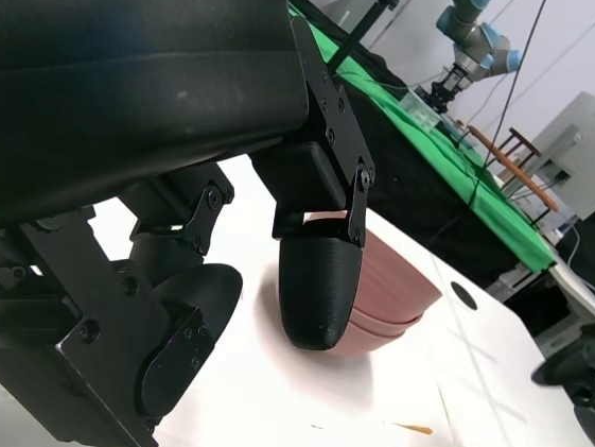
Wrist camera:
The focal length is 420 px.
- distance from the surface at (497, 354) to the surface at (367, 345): 370 millimeters
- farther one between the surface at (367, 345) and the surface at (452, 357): the surface at (452, 357)
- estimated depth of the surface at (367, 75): 1048 millimeters
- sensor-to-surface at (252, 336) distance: 298 millimeters
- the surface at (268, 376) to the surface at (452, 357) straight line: 287 millimeters
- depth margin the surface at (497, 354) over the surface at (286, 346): 262 millimeters
